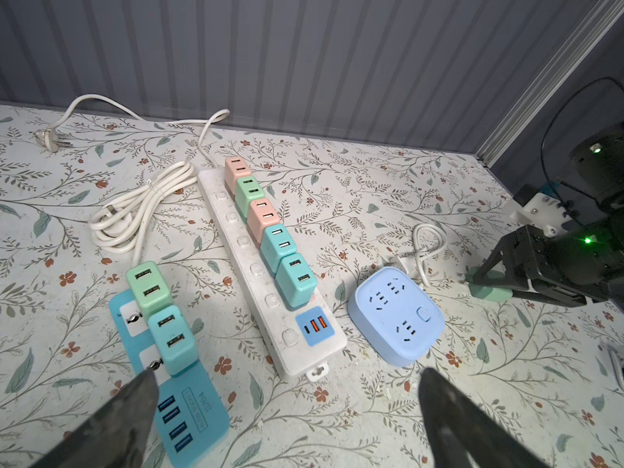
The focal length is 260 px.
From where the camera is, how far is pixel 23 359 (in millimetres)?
216

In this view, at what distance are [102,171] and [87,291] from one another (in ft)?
0.654

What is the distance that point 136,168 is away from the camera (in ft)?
1.299

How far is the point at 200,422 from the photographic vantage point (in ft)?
0.674

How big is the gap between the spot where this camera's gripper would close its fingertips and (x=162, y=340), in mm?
149

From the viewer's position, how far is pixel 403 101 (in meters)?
0.634

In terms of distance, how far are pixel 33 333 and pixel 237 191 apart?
24.7 cm

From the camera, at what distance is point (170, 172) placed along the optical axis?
0.389m

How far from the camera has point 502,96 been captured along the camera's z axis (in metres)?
0.687

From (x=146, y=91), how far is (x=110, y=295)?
1.326ft

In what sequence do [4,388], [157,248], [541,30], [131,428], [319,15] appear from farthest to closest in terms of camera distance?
[541,30] > [319,15] > [157,248] > [4,388] > [131,428]

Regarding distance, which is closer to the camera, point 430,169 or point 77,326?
point 77,326

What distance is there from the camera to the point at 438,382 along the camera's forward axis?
0.087 m

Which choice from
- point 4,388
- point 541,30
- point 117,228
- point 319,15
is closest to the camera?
point 4,388

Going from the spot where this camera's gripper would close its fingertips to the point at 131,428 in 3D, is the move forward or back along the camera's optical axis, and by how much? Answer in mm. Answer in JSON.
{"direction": "back", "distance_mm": 19}

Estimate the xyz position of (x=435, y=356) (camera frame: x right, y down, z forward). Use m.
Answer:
(0.151, 0.142, 0.341)

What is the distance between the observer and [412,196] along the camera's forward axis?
1.807 ft

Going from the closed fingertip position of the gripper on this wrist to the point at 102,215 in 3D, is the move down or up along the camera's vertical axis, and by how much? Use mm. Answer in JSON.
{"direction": "up", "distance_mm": 71}

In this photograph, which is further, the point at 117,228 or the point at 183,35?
the point at 183,35

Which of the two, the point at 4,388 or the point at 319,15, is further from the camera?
the point at 319,15

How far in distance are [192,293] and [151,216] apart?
13.1 centimetres

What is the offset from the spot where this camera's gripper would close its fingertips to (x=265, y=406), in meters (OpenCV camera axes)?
(-0.036, 0.106, 0.160)

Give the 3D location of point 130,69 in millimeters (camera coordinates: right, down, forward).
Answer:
(-337, -284, 455)

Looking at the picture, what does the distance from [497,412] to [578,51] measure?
717 millimetres

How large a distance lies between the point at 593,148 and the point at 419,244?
0.223 meters

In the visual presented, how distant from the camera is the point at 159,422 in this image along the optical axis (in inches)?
7.79

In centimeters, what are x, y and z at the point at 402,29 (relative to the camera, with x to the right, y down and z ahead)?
(17.0, -36.6, 52.2)
